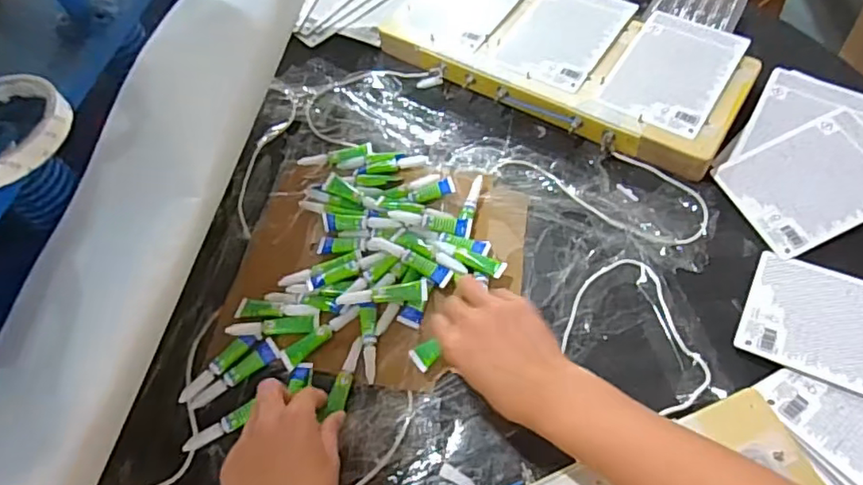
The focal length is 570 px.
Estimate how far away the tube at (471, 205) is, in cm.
58.3
